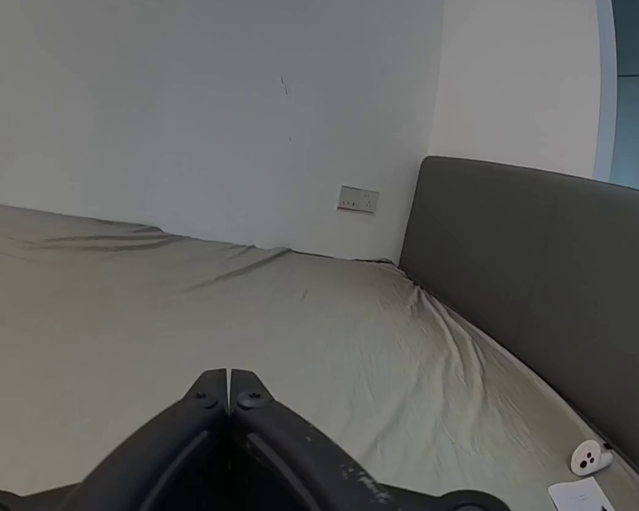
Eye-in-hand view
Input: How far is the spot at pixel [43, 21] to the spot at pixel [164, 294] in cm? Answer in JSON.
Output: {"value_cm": 124.5}
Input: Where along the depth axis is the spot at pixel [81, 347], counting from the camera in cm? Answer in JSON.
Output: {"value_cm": 51.0}
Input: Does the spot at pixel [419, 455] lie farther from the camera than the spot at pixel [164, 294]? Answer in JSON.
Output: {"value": false}
